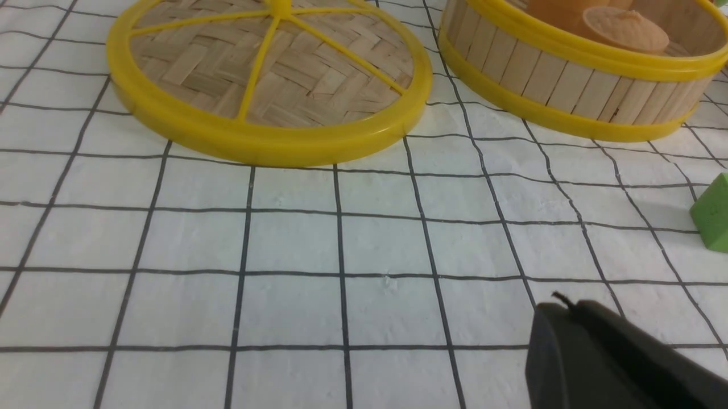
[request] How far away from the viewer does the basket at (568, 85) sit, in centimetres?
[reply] Close to 34.9 centimetres.
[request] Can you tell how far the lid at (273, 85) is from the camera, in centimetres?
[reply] Its depth is about 30.7 centimetres.
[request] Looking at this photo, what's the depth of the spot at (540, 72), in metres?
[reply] Roughly 0.351 metres from the viewpoint.
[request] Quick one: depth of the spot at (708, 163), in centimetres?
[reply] The spot at (708, 163) sits about 37.4 centimetres away.
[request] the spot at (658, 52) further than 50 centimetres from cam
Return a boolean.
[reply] false
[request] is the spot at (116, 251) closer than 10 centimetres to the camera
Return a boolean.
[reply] false
